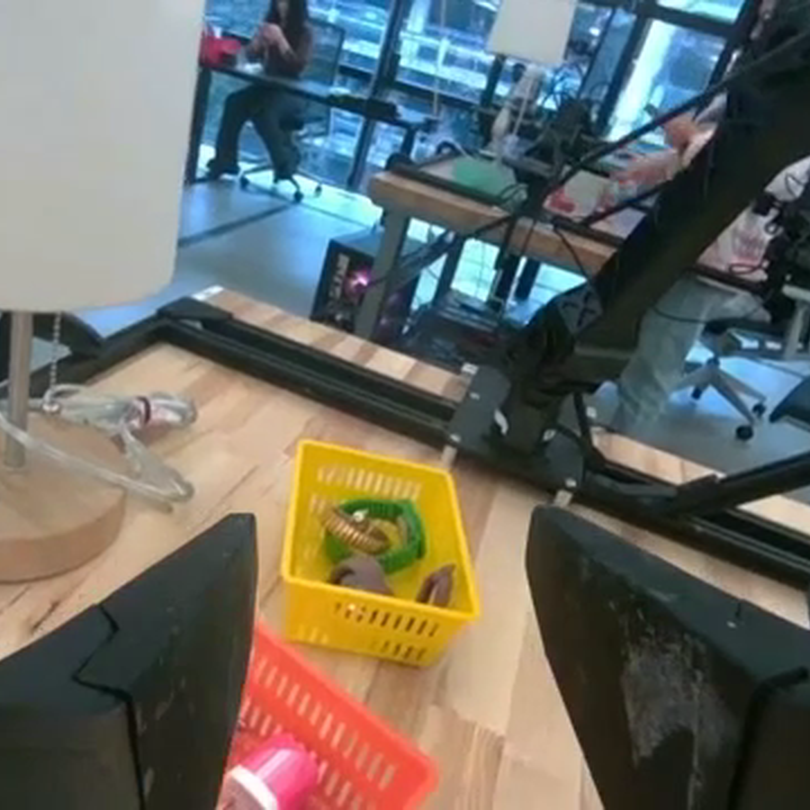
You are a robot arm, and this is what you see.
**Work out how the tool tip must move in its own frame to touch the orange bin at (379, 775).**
Right 0.9 cm, down 20.6 cm, forward 15.1 cm

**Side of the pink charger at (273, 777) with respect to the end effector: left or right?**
Left

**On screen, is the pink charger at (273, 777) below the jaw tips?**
Yes

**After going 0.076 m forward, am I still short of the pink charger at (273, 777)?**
Yes

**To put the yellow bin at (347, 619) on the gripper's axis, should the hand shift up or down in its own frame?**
Down

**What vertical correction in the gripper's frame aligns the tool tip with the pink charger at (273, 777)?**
Down 20.1 cm

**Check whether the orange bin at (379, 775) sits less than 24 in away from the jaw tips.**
Yes

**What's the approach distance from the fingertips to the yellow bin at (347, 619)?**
25.3 cm

